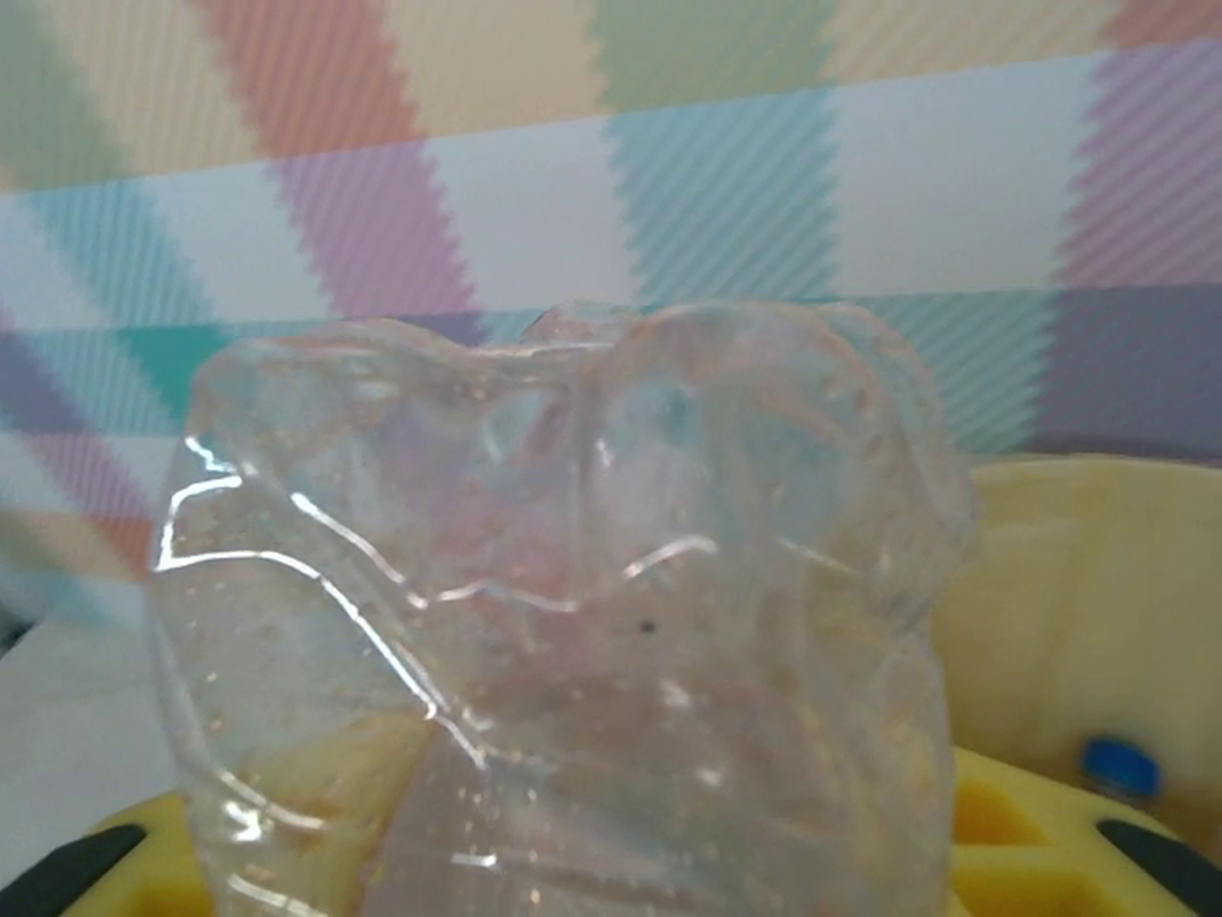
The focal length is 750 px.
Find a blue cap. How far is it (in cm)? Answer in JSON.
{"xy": [1121, 767], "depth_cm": 33.9}
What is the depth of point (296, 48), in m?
0.32
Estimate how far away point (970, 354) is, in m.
0.33
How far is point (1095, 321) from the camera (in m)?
0.31
